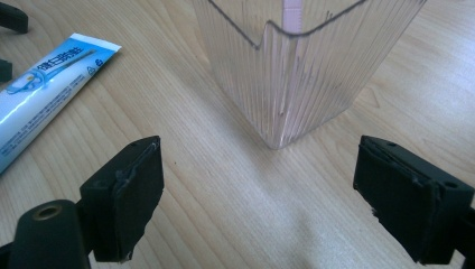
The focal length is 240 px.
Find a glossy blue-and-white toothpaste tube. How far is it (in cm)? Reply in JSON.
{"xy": [42, 91], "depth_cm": 19.0}
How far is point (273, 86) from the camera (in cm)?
11.7
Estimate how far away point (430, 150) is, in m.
0.171
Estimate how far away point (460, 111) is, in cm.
18.4
